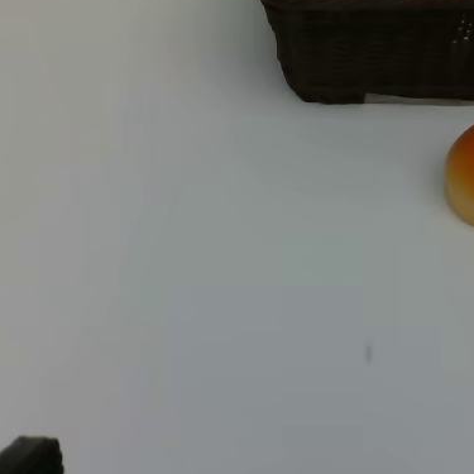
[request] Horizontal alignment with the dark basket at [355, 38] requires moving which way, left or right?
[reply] Right
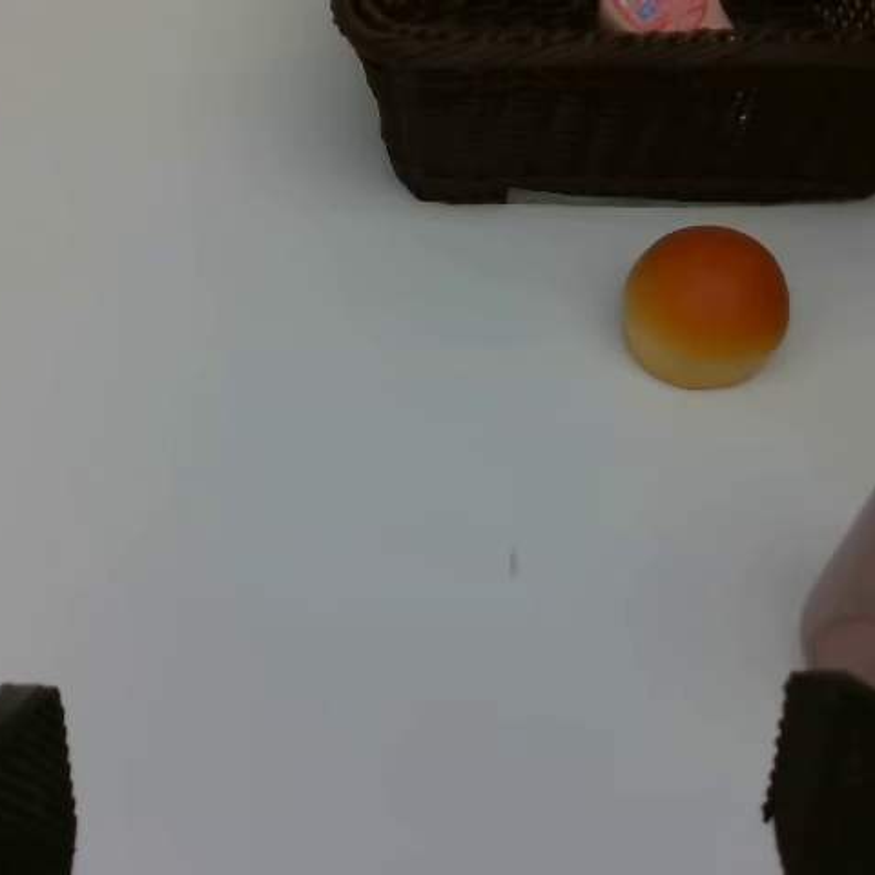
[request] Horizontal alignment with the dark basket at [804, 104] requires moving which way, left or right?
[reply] Right
